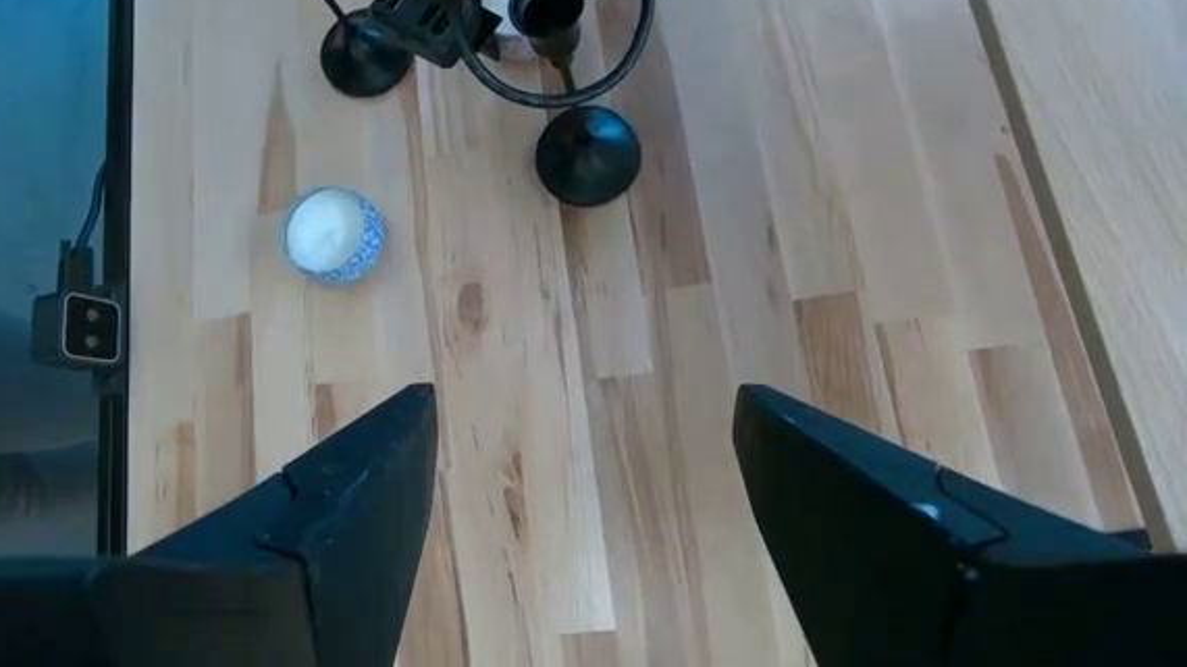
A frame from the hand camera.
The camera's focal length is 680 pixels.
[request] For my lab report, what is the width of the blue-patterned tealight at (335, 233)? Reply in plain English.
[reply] To fit around the blue-patterned tealight at (335, 233), the fingers should spread 64 mm.
